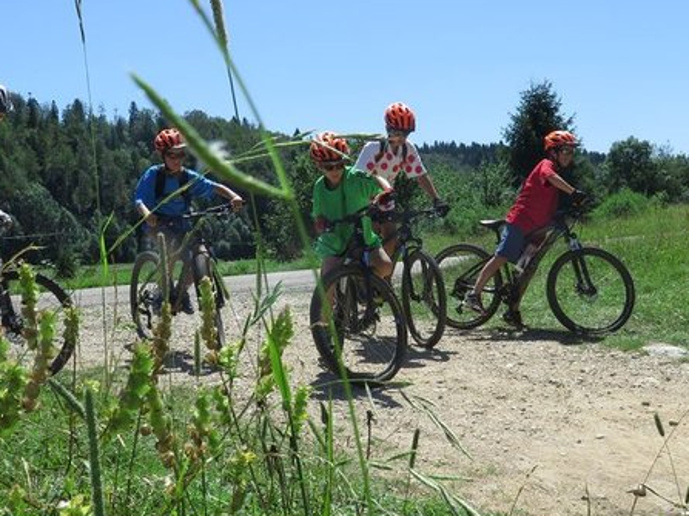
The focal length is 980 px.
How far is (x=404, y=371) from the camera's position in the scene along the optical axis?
7370 mm

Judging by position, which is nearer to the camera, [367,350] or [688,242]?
[367,350]

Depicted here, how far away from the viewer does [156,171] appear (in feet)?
26.1

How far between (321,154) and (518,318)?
440 cm

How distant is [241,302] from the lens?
38.7 ft

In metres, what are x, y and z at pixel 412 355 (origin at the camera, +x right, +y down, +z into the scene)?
(0.57, 0.81, 8.17)

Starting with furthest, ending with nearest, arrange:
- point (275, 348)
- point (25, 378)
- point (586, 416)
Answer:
1. point (586, 416)
2. point (25, 378)
3. point (275, 348)

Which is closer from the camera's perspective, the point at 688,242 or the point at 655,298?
the point at 655,298

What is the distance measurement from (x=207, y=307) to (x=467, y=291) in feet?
26.4

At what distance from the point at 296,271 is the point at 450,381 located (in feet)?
39.0

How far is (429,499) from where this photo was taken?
3.50m

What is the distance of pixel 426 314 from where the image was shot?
10011mm

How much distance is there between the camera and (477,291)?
9256mm

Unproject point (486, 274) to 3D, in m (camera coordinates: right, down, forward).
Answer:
(1.31, 0.16, 9.07)

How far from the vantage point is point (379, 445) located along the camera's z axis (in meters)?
4.74

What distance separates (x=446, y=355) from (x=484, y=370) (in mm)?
797

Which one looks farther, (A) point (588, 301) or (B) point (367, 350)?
(A) point (588, 301)

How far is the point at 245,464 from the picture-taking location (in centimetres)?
141

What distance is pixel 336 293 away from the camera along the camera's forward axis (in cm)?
699

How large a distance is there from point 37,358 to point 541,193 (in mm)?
8096

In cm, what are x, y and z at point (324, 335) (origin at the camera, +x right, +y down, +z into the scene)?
(-13, 49, 615)

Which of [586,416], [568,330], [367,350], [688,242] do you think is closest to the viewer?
[586,416]

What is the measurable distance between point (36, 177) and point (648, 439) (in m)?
70.2
